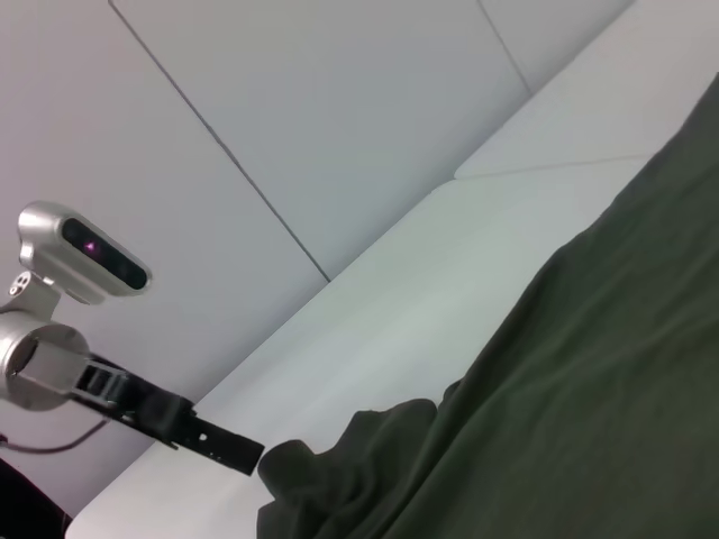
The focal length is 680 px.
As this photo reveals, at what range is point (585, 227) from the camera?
0.537 metres

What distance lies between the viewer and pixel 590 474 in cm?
33.1

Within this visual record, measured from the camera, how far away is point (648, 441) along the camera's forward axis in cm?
32.5

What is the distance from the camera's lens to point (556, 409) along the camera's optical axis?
1.245ft

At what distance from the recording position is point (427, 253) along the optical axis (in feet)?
2.320

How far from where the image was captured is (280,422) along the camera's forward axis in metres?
0.601

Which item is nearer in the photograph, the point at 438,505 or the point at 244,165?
the point at 438,505

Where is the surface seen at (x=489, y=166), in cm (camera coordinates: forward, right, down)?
(80.8, 14.5, -12.5)

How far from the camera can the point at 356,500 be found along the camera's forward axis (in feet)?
1.350

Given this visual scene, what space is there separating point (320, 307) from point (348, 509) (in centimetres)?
38.8

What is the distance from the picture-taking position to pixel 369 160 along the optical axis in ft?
2.810

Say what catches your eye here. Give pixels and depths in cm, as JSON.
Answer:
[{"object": "grey panelled wall", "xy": [281, 101], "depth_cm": 80.7}]

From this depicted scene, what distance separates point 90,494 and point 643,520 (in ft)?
2.132

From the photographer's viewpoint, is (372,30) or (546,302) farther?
(372,30)

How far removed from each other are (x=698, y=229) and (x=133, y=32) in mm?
598

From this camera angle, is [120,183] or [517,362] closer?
[517,362]

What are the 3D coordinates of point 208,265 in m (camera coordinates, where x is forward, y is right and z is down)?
(0.792, -0.184, -0.007)

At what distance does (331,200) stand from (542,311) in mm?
425
